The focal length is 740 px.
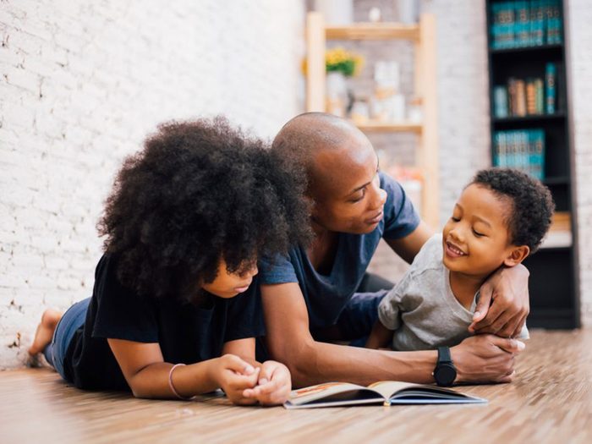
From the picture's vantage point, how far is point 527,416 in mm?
1598

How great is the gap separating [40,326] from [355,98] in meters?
3.69

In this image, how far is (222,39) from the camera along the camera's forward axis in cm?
483

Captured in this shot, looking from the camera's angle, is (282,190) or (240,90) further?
(240,90)

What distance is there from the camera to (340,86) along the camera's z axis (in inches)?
233

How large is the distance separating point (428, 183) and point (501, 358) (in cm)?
364

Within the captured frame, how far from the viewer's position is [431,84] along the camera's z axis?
5.81 metres

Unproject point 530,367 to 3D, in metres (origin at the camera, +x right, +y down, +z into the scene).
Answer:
(0.88, 0.54, 2.79)

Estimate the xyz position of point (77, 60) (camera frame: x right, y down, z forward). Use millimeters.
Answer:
(-960, -709, 3266)

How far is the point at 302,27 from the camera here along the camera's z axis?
654 centimetres

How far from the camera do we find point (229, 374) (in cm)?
166

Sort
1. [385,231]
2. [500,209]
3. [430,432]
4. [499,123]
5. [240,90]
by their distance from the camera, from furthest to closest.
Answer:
[499,123] → [240,90] → [385,231] → [500,209] → [430,432]

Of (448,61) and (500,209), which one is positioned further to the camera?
(448,61)

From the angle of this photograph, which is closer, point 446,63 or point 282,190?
point 282,190

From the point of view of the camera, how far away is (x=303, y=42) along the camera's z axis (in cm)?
650

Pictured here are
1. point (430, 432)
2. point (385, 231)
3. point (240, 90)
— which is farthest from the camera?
point (240, 90)

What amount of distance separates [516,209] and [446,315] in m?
0.39

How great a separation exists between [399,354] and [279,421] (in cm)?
65

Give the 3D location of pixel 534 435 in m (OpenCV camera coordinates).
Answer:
(0.44, 0.40, 1.38)

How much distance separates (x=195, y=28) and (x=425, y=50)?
2155mm

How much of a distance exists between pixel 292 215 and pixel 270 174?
121mm

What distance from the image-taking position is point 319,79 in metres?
5.80

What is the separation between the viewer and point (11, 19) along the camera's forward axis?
112 inches
